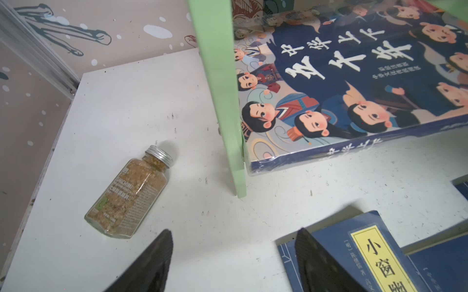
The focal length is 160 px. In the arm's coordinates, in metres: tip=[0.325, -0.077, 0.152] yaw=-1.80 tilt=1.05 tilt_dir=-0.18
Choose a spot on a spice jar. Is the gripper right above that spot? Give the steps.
Spice jar: pixel (117, 212)
Where the gripper would land: (241, 249)
Offset right in the image ≈ -0.148 m
Offset up in the image ≈ 0.035 m
Image right, in the arm's axes = (cos(yaw), sin(yaw)) = (cos(-1.80), sin(-1.80)) = (-0.227, -0.974)
Image up, in the arm's axes = (-sin(yaw), cos(yaw)) = (0.974, -0.227)
Move = offset right · image right + offset up · image up = -0.148 · (-0.227, -0.974) + 0.035 · (0.974, -0.227) = (0.068, 0.136) m
New position = tip + move = (0.325, -0.077) + (0.068, 0.136) = (0.393, 0.059) m
Distance to move = √(0.068² + 0.136²) = 0.152 m
Lined up (within 0.02 m)? 0.152 ≥ 0.02, so no
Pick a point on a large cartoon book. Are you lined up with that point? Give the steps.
Large cartoon book: pixel (353, 71)
Where the gripper would land: (241, 249)
Offset right in the image ≈ 0.105 m
Offset up in the image ≈ 0.113 m
Image right, in the arm's axes = (cos(yaw), sin(yaw)) = (cos(-1.80), sin(-1.80)) = (-0.227, -0.974)
Image up, in the arm's axes = (-sin(yaw), cos(yaw)) = (0.974, -0.227)
Move = offset right · image right + offset up · image up = 0.105 · (-0.227, -0.974) + 0.113 · (0.974, -0.227) = (0.086, -0.128) m
New position = tip + move = (0.325, -0.077) + (0.086, -0.128) = (0.411, -0.205) m
Distance to move = √(0.086² + (-0.128)²) = 0.154 m
Lined up (within 0.02 m)? 0.154 ≥ 0.02, so no
